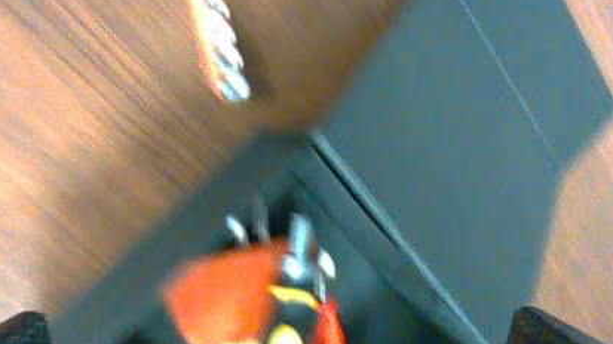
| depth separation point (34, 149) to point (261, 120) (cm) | 4.6 |
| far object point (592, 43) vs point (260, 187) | point (592, 43) |
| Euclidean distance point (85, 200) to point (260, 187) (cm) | 11.6 |
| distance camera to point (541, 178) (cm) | 38.3 |
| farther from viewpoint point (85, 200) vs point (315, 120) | point (315, 120) |
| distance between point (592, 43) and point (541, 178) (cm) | 12.0 |
